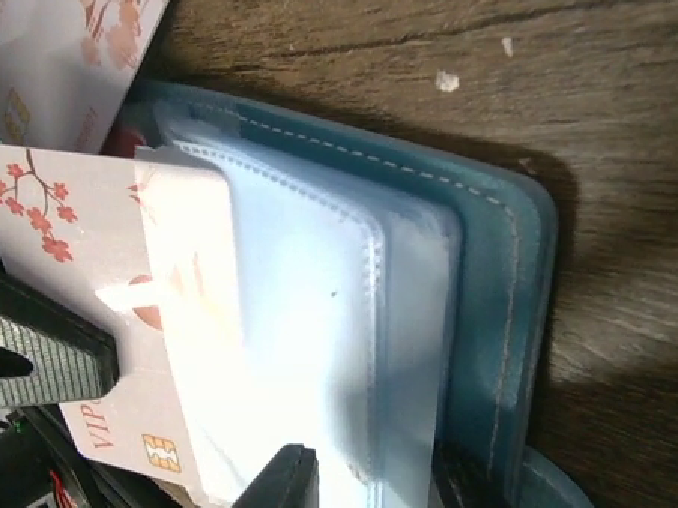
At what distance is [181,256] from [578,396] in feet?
0.224

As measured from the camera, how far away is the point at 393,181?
0.078 meters

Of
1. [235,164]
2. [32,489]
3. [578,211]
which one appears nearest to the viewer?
[578,211]

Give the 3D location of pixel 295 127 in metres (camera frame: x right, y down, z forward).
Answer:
(-0.007, -0.019, 0.090)

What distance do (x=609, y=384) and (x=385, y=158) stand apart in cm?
4.0

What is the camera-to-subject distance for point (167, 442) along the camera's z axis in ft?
0.447

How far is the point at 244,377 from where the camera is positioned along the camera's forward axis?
0.356ft

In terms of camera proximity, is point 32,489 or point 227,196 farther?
point 32,489

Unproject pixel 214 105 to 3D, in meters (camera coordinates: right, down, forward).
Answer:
(-0.021, -0.025, 0.102)

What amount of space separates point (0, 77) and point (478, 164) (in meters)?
0.124

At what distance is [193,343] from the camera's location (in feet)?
0.375

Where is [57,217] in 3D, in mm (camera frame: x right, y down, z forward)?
(-53, -7, 112)

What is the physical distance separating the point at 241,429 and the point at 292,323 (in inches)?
1.49

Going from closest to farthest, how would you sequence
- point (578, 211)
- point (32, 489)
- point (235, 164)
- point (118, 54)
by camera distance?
point (578, 211) < point (235, 164) < point (118, 54) < point (32, 489)

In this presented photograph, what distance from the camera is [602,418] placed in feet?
0.238

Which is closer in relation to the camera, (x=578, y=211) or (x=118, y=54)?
(x=578, y=211)

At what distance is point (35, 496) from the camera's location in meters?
0.462

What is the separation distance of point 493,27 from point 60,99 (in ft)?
0.326

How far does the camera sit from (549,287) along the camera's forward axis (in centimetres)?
7.0

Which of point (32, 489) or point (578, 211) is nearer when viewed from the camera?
point (578, 211)

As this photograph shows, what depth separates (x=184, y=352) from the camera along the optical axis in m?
0.118

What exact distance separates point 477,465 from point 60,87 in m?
0.111

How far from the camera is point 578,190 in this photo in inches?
2.49
